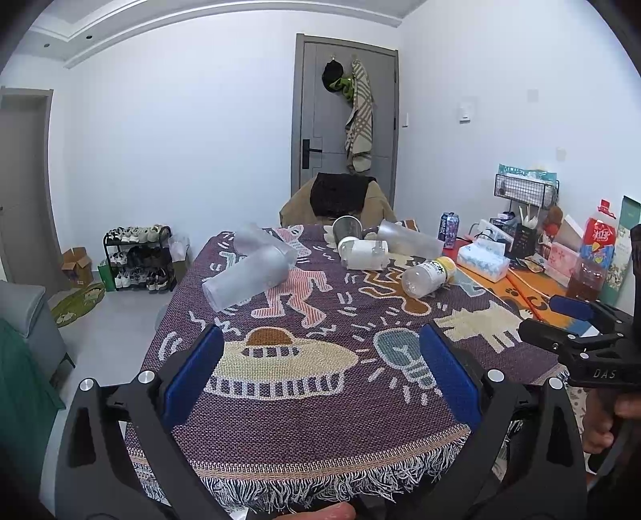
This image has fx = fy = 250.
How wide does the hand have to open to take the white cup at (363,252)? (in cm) 6.9 centimetres
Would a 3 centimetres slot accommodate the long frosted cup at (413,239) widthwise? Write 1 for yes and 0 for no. 0
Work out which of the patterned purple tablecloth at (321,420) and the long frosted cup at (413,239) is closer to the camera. The patterned purple tablecloth
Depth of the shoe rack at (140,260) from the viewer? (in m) 1.657 metres
